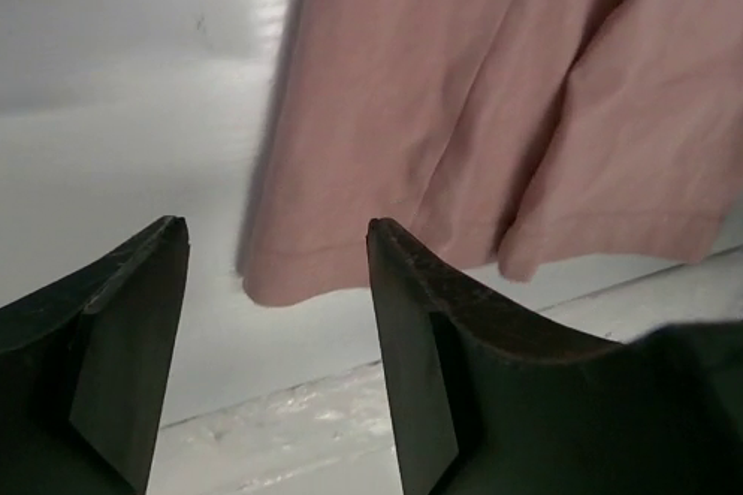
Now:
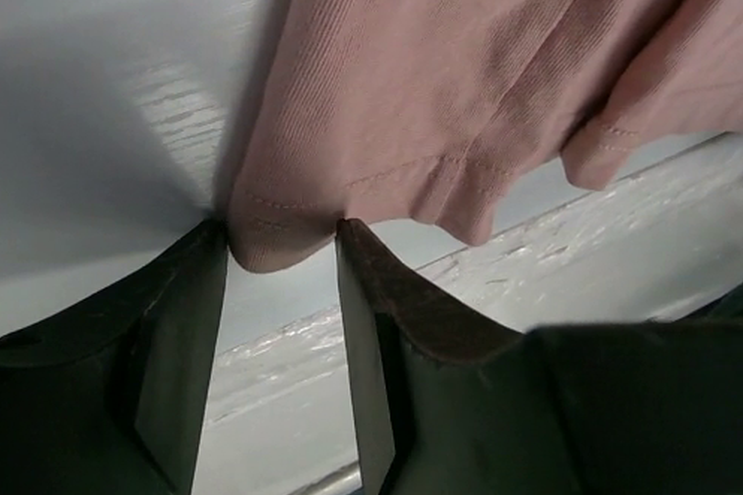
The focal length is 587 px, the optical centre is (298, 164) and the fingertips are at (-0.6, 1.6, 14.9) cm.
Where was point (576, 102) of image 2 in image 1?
[491, 214]
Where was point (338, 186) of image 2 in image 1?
[312, 249]
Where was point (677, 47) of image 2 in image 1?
[546, 174]
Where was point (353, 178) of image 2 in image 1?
[323, 245]
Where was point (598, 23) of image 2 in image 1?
[465, 152]
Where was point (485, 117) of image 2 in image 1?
[412, 212]
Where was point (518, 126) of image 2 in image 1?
[434, 220]
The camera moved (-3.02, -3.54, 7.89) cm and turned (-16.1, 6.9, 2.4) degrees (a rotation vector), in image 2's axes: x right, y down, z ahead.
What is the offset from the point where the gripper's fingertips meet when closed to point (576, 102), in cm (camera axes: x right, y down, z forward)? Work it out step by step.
Match in image 1: (491, 214)
Lens distortion: small
Corrected for the turn = (491, 214) rotated by (16.1, -6.9, -2.4) degrees = (416, 42)
Shift in x = 416 - 576 = -160 px
Pixels from centre = 416 - 298 = 118 px
Depth = (focal length · move right - pixels from centre · move ahead) / shift = (587 · (-3.02) - 118 · 7.89) / (-160) = (-1772.74 - 931.02) / (-160) = -2703.76 / (-160) = 16.9 cm
Right of the camera = (x - centre x) · depth / focal length = (576 - 298) · 16.9 / 587 = 8.0 cm
Down from the camera = (y - centre y) · depth / focal length = (102 - 164) · 16.9 / 587 = -1.8 cm
From the fingertips = (right, down, depth) - fingertips = (8.0, -1.8, 16.9) - (-0.6, 1.6, 14.9) = (8.6, -3.4, 2.0) cm
Is that point where the fingertips would close? no
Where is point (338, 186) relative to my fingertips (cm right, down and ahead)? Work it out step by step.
Match in image 1: (312, 249)
Lens distortion: small
Corrected for the turn = (312, 249) rotated by (16.1, -6.9, -2.4) degrees = (241, 84)
Shift in y = 84 - 186 = -102 px
Pixels from centre = 84 - 164 = -80 px
Depth = (focal length · move down - pixels from centre · move ahead) / shift = (587 · (-3.54) - (-80) · 7.89) / (-102) = (-2077.98 - (-631.2)) / (-102) = -1446.78 / (-102) = 14.2 cm
Right of the camera = (x - centre x) · depth / focal length = (338 - 298) · 14.2 / 587 = 1.0 cm
Down from the camera = (y - centre y) · depth / focal length = (186 - 164) · 14.2 / 587 = 0.5 cm
From the fingertips = (right, down, depth) - fingertips = (1.0, 0.5, 14.2) - (-0.6, 1.6, 14.9) = (1.6, -1.1, -0.7) cm
Is that point where the fingertips would close? maybe
